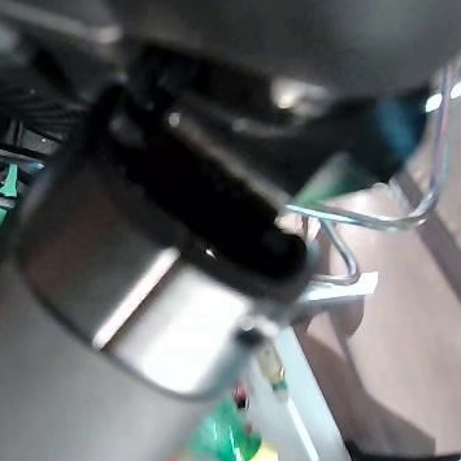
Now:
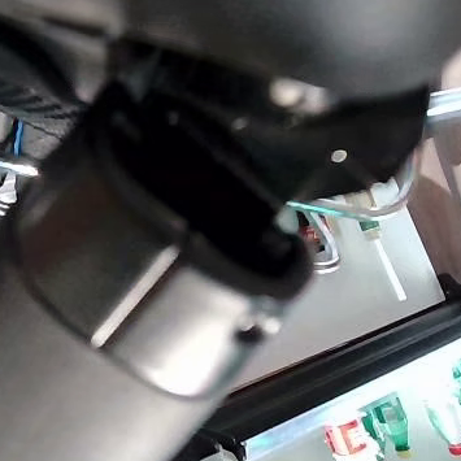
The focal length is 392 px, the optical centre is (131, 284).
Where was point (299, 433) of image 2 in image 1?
out of view
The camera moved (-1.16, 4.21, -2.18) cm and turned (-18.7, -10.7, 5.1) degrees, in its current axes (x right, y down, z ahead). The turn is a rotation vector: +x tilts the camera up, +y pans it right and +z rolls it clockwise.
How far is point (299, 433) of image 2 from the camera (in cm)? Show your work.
Same point in image 1: out of view, so can't triangulate
Depth by eye ≈ 51.2 cm
